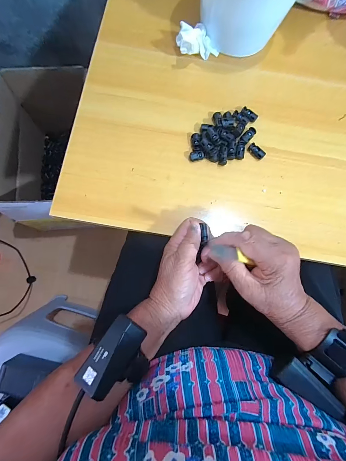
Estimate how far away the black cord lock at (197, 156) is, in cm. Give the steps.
Opposite edges: (189, 155), (204, 155)
Real span ≈ 2.3 cm
Span in the image = 204 − 189 = 15 px
Focal length ≈ 240 px
Distance = focal length × real span / span in the image = 240 × 2.3 / 15 = 36.8 cm
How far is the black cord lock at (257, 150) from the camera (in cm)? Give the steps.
Opposite edges: (249, 145), (263, 157)
Real span ≈ 2.9 cm
Span in the image = √((263 − 249)² + (157 − 145)²) = 18 px
Distance = focal length × real span / span in the image = 240 × 2.9 / 18 = 38.7 cm
